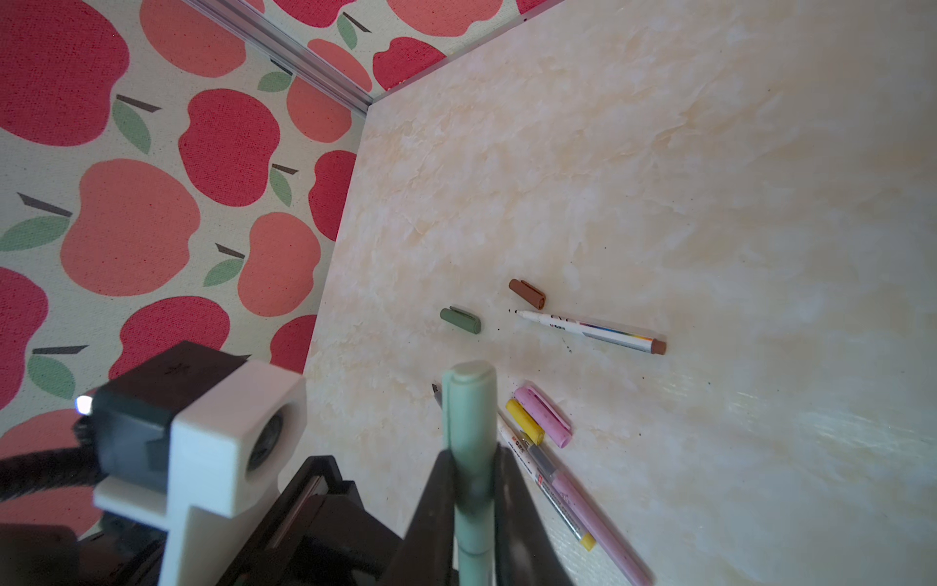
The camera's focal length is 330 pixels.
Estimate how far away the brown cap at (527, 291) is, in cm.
32.2
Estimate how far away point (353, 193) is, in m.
0.636
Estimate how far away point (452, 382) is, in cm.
8.3
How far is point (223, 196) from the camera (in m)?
0.563
